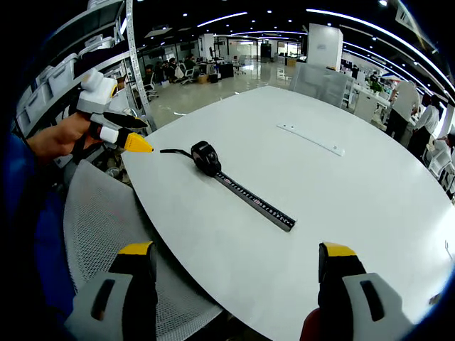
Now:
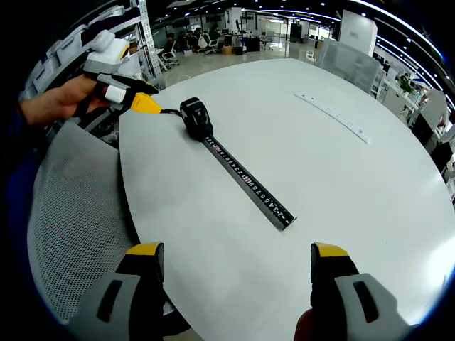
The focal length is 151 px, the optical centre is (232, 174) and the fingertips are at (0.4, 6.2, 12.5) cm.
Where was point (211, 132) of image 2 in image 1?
[219, 168]
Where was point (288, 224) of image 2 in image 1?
[292, 226]
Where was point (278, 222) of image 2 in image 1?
[285, 226]
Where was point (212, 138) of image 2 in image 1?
[222, 173]
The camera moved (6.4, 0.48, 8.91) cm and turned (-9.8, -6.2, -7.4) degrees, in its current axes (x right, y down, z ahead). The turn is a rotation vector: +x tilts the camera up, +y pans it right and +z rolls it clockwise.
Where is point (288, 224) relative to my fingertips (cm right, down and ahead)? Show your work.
Match in image 1: (292, 226)
Lens distortion: too large to triangulate
Depth by eye ≈ 19.9 cm
Right of the camera ≈ 8.0 cm
Down from the camera ≈ 7.3 cm
Offset = (right, down, depth) - fingertips = (8.0, 7.3, 19.9) - (0.4, 6.2, 12.5) = (7.6, 1.1, 7.4) cm
Would closing now pinch that exact spot? no
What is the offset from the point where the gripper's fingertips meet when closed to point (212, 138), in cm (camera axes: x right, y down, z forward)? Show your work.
Match in image 1: (222, 173)
Lens distortion: small
With the camera's turn undone = (222, 173) rotated by (9.8, 6.2, 7.4) degrees = (240, 147)
Parallax in x = 240 - 212 = 28 px
Pixels from centre = 240 - 232 = 8 px
Depth = (focal length × move right - pixels from centre × move ahead) / parallax = (151 × 6.4 - 8 × 8.91) / 28 = (966.4 - 71.28) / 28 = 895.12 / 28 = 32.0 cm
Right of the camera = (x - centre x) × depth / focal length = (212 - 232) × 32.0 / 151 = -4.2 cm
Down from the camera = (y - centre y) × depth / focal length = (138 - 174) × 32.0 / 151 = -7.6 cm
Offset = (right, down, depth) - fingertips = (-4.2, -7.6, 32.0) - (0.4, 6.2, 12.5) = (-4.6, -13.8, 19.5) cm
Would closing now pinch that exact spot? no
